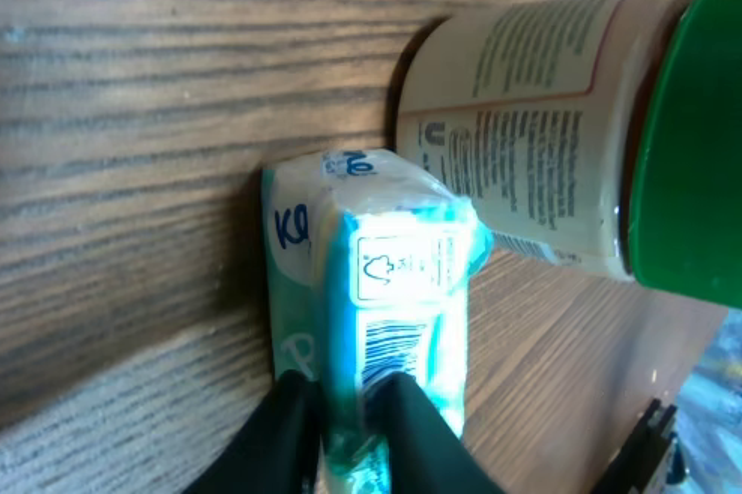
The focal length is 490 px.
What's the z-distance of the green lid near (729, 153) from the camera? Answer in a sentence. The depth of the green lid near (729, 153) is 8 cm.
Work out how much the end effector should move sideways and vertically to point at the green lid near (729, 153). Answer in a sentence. The sideways and vertical offset from the gripper's axis to the green lid near (729, 153) is 6 cm right and 5 cm up.
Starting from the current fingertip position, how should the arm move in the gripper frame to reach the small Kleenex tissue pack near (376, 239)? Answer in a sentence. Reaching the small Kleenex tissue pack near (376, 239) means the fingers travel 1 cm right, 4 cm up and 0 cm back.
